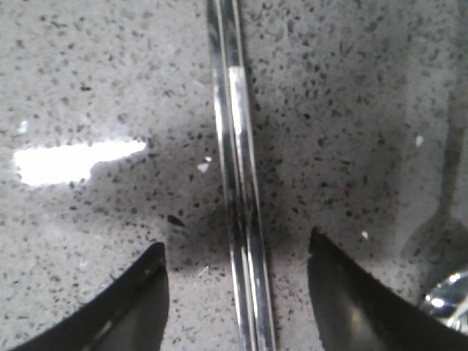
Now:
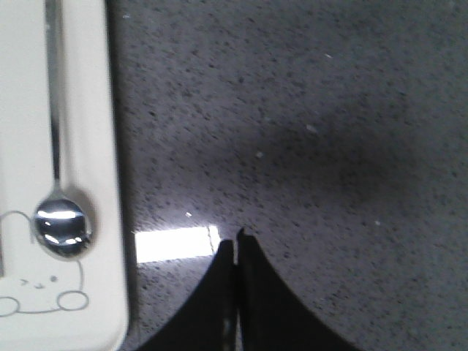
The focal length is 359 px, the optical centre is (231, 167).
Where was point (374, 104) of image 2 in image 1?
[295, 183]
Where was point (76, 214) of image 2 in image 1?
out of view
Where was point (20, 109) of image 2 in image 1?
out of view
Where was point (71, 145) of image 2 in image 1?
out of view
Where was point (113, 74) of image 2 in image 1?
out of view
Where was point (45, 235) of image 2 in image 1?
out of view
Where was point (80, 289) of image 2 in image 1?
out of view
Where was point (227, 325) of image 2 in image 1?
on the gripper
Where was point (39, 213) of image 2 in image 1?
out of view
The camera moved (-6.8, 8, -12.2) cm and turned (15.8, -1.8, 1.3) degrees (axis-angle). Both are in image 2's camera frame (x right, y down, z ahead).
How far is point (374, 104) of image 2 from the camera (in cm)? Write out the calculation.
Match in image 1: (295, 183)
Lens distortion: small
With the camera's turn undone = (295, 183) rotated by (-15.8, 1.8, -1.3) degrees = (312, 285)
Disparity in y = 285 - 104 = 181 px
Pixels from centre = 285 - 167 = 118 px
Depth = (focal length · move down - pixels from centre · move ahead) / disparity = (359 · 8 - 118 · (-12.2)) / 181 = (2872 - (-1439.6)) / 181 = 4311.6 / 181 = 23.8 cm
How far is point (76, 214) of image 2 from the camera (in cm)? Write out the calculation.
Match in image 1: out of view, so can't triangulate
Depth ≈ 23.7 cm
